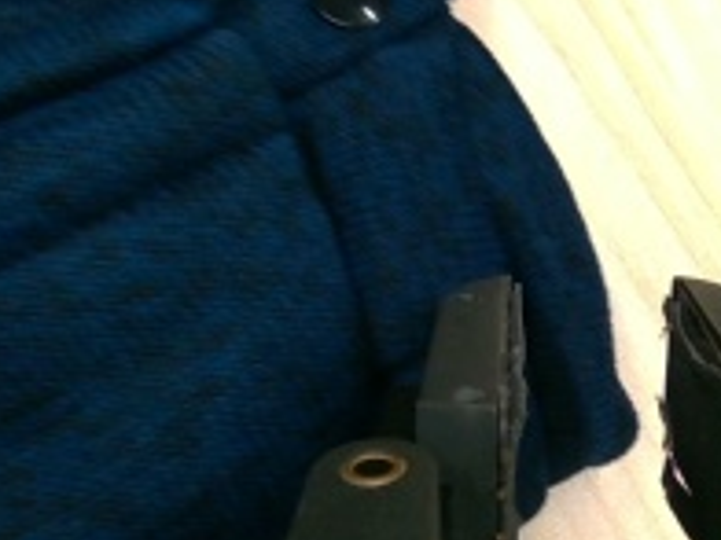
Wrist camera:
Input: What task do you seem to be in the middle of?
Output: Probably handling or folding clothing
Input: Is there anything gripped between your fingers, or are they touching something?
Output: Nothing clearly gripped; one finger is over or against blue fabric
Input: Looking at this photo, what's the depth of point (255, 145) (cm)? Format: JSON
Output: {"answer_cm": 11.5}
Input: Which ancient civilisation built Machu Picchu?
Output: Machu Picchu was built by the Inca in the 15th century.
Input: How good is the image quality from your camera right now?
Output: The image is soft and low in resolution, with the pale surface at the right looking very bright.
